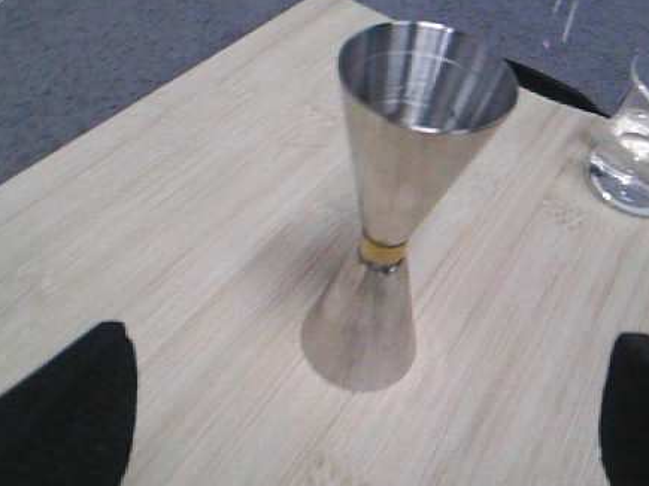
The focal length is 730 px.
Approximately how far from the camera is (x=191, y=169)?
0.313 metres

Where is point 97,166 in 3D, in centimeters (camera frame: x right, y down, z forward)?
(-9.2, -3.2, 30.6)

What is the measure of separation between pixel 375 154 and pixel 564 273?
154 millimetres

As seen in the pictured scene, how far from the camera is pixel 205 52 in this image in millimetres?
401

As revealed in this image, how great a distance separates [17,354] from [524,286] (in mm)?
183

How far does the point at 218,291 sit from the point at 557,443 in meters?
0.128

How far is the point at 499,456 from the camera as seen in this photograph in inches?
9.56

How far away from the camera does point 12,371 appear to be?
0.782ft

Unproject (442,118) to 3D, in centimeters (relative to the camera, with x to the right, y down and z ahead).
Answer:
(3.2, -3.4, 19.5)

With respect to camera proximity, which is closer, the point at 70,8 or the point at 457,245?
the point at 457,245

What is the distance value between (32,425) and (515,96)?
135mm

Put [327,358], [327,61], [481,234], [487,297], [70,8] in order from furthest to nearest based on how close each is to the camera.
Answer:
[70,8]
[327,61]
[481,234]
[487,297]
[327,358]

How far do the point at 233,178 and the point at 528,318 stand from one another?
13.3cm

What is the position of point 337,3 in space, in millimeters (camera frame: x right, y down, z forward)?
(8, -140, 421)

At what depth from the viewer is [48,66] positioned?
372 millimetres

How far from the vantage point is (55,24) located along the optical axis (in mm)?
397

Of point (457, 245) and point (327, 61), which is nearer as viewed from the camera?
point (457, 245)

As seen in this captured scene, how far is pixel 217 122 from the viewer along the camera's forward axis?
33.5cm

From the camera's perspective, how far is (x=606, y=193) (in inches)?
13.33

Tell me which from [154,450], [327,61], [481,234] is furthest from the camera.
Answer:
[327,61]

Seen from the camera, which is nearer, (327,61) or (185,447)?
(185,447)

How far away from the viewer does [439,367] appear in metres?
0.263

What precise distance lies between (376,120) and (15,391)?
10.1 centimetres
